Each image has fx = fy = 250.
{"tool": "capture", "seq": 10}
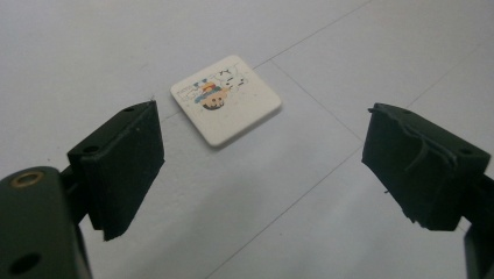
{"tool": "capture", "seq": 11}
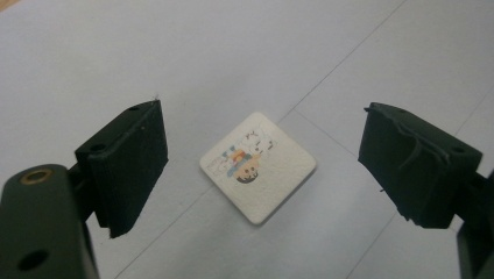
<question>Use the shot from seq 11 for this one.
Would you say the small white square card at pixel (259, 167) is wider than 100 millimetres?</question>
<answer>no</answer>
